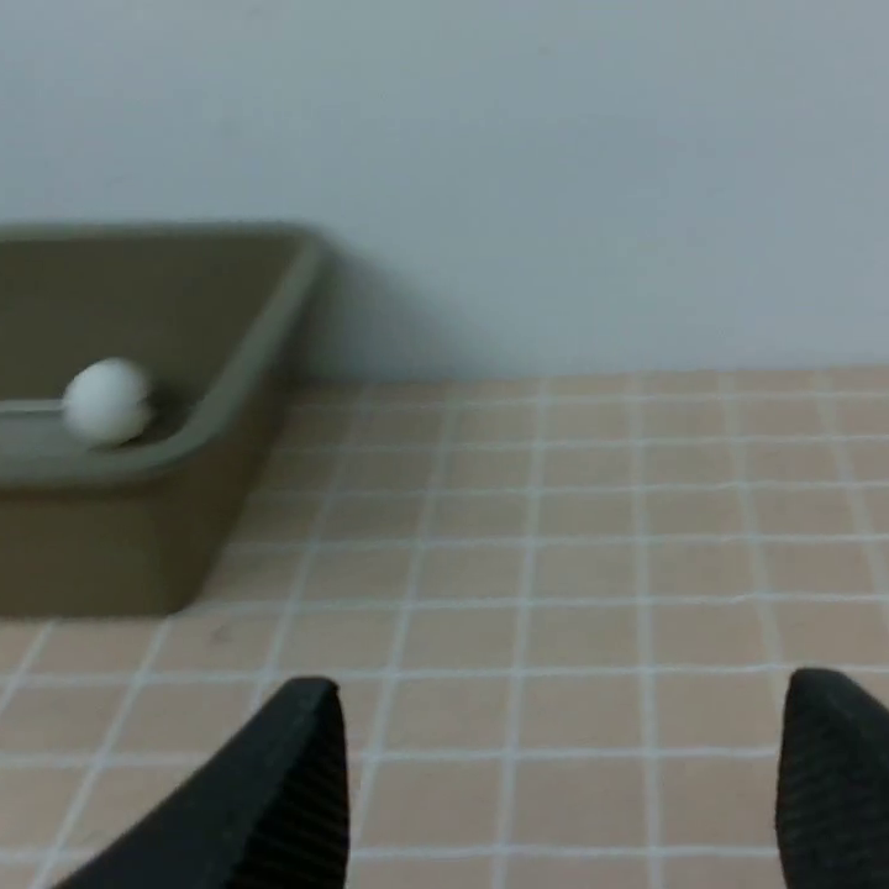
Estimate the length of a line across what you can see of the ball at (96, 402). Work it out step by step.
Physical size ≈ 4.1 cm
Opposite edges: (62, 402), (148, 402)
Size in the image = 148 − 62 = 86 px
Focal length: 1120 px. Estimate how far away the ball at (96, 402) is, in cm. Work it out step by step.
Distance from the camera = focal length × physical size / size in the image = 1120 × 4.1 / 86 = 53.4 cm
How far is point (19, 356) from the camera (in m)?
0.592
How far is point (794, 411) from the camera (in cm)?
56.9
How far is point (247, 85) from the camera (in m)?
0.538
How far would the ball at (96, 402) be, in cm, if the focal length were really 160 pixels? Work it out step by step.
Distance from the camera = focal length × physical size / size in the image = 160 × 4.1 / 86 = 7.6 cm
